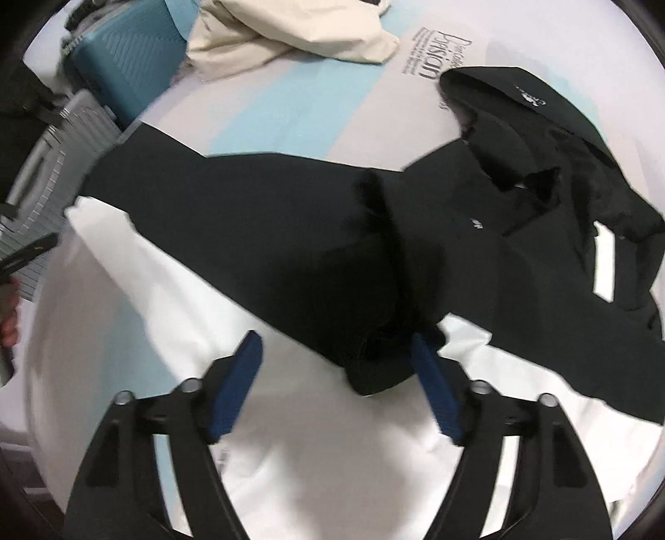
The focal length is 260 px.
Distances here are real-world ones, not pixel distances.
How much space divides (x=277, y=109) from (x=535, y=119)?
319mm

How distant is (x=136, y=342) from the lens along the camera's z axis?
18.1 centimetres

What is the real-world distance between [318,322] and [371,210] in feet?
0.31

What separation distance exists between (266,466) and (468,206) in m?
0.23

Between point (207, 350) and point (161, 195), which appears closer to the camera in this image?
point (207, 350)

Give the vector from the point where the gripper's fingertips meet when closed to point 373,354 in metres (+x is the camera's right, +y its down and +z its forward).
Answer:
(0.020, 0.013, 0.024)

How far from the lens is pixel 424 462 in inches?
5.14

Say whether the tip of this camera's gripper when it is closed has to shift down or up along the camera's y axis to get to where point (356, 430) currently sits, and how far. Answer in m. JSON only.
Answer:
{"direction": "down", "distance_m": 0.062}

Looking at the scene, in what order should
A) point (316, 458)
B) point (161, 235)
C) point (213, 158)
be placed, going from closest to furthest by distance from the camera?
point (316, 458) → point (161, 235) → point (213, 158)

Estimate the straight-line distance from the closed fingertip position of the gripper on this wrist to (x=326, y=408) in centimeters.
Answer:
5.1

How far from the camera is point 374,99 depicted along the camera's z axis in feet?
0.88

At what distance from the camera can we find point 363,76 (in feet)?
0.93

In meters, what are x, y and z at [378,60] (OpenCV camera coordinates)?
(0.057, -0.310, 0.280)

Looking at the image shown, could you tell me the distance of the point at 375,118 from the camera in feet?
0.84

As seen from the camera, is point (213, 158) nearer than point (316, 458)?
No

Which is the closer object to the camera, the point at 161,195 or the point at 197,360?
the point at 197,360

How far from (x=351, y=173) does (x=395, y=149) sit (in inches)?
2.65

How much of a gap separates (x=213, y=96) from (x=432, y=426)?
48.0cm

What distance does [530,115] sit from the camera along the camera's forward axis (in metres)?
0.20

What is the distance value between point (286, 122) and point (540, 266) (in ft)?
0.98

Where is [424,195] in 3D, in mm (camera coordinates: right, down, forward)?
(58, -54, 165)

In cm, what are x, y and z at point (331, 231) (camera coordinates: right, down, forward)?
(-0.6, -3.2, 19.2)

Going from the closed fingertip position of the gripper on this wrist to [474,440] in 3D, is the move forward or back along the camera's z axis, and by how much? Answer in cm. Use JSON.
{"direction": "back", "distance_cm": 7.7}

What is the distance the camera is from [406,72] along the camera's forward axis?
0.28 meters

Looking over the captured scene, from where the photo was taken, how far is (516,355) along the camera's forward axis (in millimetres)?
149

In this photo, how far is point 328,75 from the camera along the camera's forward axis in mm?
289

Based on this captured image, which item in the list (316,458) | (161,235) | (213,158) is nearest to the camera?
(316,458)
